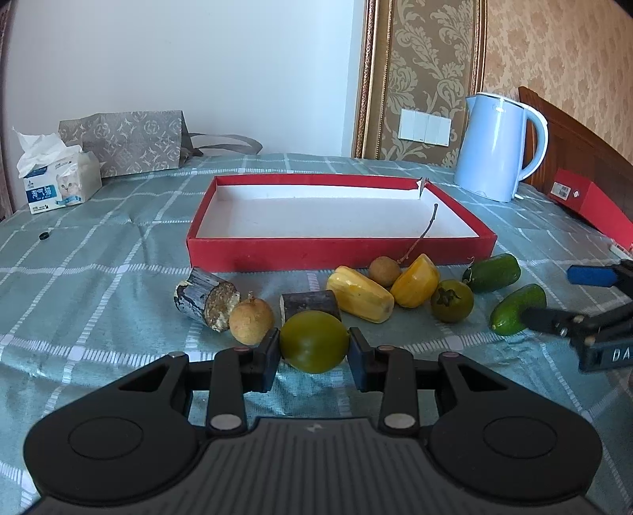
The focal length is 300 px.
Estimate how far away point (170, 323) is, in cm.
18.7
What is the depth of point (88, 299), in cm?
19.7
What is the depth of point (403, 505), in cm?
3.6
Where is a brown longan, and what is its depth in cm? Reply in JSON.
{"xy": [251, 320], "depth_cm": 17.5}
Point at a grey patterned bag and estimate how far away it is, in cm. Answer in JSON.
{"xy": [131, 141], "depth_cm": 45.8}
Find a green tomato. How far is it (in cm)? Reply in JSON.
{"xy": [315, 342], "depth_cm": 13.0}
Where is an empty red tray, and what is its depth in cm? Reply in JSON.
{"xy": [336, 250], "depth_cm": 25.0}
